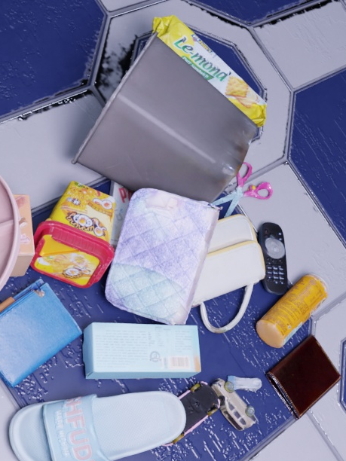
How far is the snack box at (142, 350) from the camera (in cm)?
104.8
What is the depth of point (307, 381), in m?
1.162
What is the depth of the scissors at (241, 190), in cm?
124.6
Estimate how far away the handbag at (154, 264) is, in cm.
105.2
